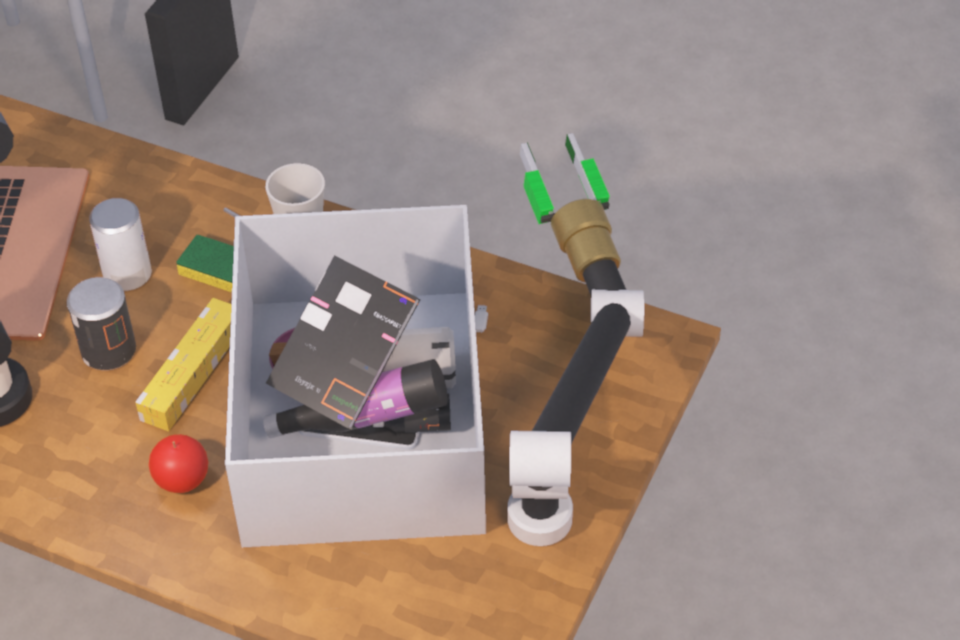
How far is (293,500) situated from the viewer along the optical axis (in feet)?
7.480

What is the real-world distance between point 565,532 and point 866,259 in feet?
4.865

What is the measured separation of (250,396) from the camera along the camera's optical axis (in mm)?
2499

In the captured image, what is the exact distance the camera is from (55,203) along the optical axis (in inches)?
107.21

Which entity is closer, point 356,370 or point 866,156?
point 356,370

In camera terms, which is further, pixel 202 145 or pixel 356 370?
pixel 202 145

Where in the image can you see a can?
(120, 243)

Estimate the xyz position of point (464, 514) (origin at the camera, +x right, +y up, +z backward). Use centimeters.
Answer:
(-1.9, -23.6, -232.1)

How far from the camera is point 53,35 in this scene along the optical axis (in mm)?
4094

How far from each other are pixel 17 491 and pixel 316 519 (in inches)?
15.66

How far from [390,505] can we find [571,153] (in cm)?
59.4

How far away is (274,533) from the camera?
91.71 inches

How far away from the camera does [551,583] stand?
7.565 feet

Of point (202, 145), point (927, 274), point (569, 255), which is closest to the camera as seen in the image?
point (569, 255)

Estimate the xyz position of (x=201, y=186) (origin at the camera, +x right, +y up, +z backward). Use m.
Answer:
(-0.402, 0.193, -2.757)

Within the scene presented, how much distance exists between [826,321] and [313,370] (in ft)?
4.713

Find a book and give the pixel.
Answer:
(343, 341)

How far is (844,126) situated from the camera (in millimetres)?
3869

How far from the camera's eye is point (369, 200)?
3755 millimetres
